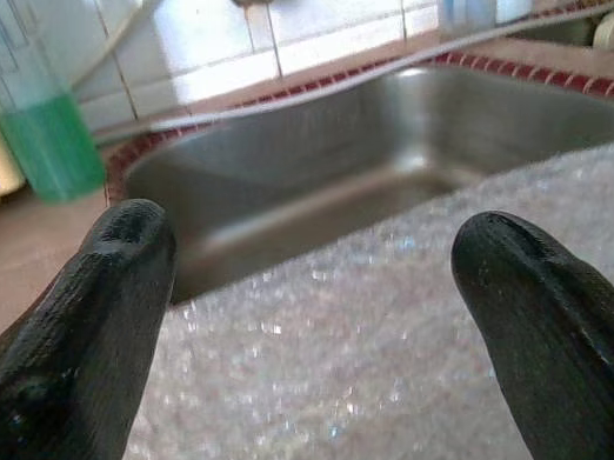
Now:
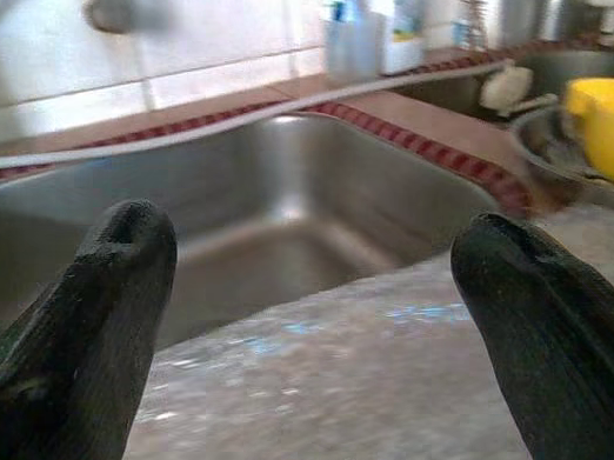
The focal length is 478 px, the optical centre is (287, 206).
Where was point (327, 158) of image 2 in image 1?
[450, 105]
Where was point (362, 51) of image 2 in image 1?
[478, 2]
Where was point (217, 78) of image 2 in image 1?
[337, 42]
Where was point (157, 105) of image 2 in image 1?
[286, 70]
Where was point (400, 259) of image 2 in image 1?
hidden
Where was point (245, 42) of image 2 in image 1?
[361, 7]
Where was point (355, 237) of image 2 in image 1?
[481, 176]
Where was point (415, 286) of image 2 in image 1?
[603, 164]
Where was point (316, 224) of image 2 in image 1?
[438, 170]
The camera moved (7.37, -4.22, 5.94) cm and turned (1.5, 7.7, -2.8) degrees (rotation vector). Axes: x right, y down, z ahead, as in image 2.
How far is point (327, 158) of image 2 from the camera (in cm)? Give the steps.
In image 1: (450, 105)
Lens distortion: small
Without the rotation = (450, 105) rotated by (-1.5, -7.7, 2.8) degrees = (385, 128)
Disparity in x = 385 - 327 = 58 px
Pixels from centre = 385 - 287 = 98 px
Depth = (focal length * move right - pixels from centre * move ahead) / disparity = (478 * 7.37 - 98 * 5.94) / 58 = (3522.86 - 582.12) / 58 = 2940.74 / 58 = 50.7 cm
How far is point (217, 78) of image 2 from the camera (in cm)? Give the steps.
In image 1: (337, 42)
Lens distortion: small
Without the rotation = (337, 42) rotated by (-1.5, -7.7, 2.8) degrees = (280, 58)
Disparity in x = 280 - 217 = 63 px
Pixels from centre = 280 - 287 = -7 px
Depth = (focal length * move right - pixels from centre * move ahead) / disparity = (478 * 7.37 - (-7) * 5.94) / 63 = (3522.86 - (-41.58)) / 63 = 3564.44 / 63 = 56.6 cm
